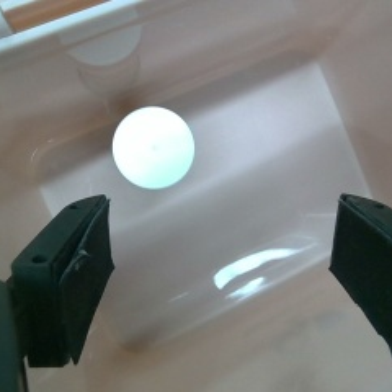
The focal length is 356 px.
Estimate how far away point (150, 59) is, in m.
0.202
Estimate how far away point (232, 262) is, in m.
0.239
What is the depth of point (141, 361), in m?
0.228
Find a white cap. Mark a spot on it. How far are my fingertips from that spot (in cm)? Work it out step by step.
Where the fingertips would meet: pixel (218, 219), depth ≈ 11.4 cm
White cap: pixel (154, 147), depth ≈ 17.2 cm
Ahead = object depth - fingertip depth = 17.2 - 11.4 = 5.8 cm
Right of the fingertips ≈ -2.6 cm
Down from the fingertips ≈ -3.1 cm
Straight-line distance = sqrt(ahead^2 + right^2 + down^2) = sqrt(5.8^2 + (-2.6)^2 + (-3.1)^2) = 7.1 cm
